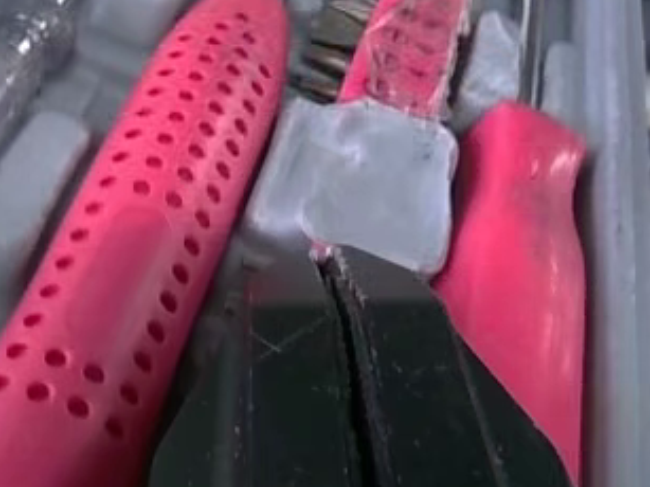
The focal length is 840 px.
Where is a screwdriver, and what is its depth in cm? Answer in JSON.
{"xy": [509, 286], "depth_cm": 11.5}
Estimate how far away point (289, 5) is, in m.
0.157
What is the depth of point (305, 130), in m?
0.132
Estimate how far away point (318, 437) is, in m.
0.062
